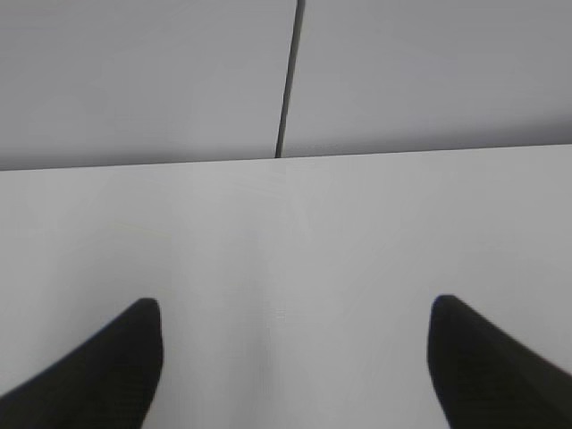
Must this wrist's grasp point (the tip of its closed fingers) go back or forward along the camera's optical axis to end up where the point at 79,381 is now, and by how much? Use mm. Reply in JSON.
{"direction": "back", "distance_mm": 40}

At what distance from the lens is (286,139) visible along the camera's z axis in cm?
45.4

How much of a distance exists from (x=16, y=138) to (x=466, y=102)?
0.432 m

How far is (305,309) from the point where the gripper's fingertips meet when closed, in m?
0.232

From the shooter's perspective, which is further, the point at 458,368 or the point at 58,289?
the point at 58,289

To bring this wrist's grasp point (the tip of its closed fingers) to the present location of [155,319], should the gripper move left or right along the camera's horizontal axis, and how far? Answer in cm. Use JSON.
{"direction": "left", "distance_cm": 3.6}

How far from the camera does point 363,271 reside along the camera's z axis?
371 mm

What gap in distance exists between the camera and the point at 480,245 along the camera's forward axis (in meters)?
0.396

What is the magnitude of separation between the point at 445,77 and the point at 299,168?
162mm

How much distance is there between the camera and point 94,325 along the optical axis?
0.327m

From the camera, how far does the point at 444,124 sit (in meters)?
0.468

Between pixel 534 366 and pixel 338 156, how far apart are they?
380 mm

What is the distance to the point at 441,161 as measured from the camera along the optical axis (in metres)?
0.460

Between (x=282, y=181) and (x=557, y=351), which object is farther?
(x=282, y=181)

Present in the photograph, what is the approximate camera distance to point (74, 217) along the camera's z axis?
0.388 m

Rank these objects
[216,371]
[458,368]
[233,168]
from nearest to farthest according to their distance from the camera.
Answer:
[458,368] < [216,371] < [233,168]

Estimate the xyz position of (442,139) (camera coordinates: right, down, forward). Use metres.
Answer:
(0.173, -0.066, 0.487)

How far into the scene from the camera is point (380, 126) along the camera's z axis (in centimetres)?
45.8

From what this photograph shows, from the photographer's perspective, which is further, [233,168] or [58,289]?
[233,168]

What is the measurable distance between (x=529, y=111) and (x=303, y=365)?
35.7cm

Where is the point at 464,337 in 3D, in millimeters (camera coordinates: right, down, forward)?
(39, 30, 98)

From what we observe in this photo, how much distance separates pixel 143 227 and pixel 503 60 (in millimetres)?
361

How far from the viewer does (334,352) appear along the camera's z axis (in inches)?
12.83

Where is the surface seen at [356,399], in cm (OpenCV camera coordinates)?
(4.8, 13.8, 30.6)

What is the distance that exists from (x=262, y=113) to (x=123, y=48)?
0.132 m

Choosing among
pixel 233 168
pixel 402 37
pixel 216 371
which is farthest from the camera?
pixel 233 168

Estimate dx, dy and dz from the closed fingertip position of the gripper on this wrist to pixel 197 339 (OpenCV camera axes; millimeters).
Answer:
(-68, 67, 206)
